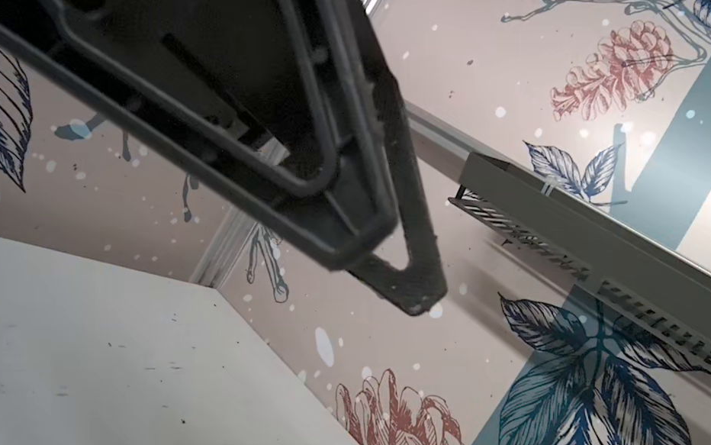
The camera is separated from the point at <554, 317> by 65.2 centimetres.
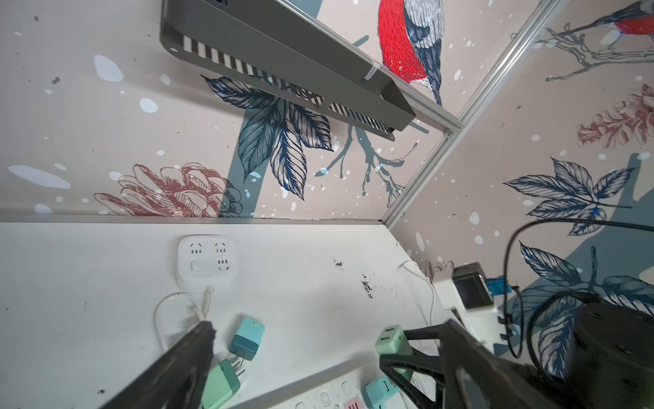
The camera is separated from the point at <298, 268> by 54.1 centimetres.
